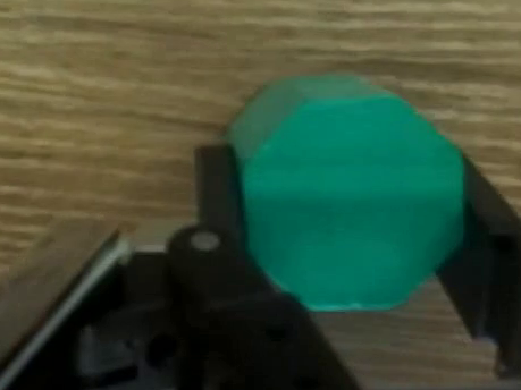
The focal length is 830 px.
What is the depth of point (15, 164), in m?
0.203
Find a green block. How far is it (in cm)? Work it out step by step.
Pixel: (350, 161)
Opposite edges: (243, 199), (462, 184)
Size in pixels = √((462 - 243)² + (199 - 184)²) = 220 px
True size ≈ 4.1 cm
Depth = focal length × true size / size in pixels = 830 × 4.1 / 220 = 15.5 cm
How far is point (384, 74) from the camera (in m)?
0.200
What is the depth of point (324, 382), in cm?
8.8
